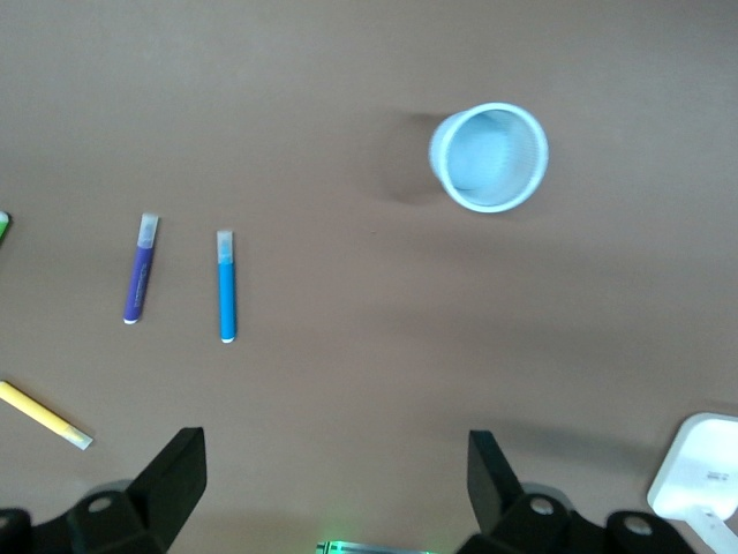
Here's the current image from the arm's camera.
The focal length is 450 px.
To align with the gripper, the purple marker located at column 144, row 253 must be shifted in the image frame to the right.
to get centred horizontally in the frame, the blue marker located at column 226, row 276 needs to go right.
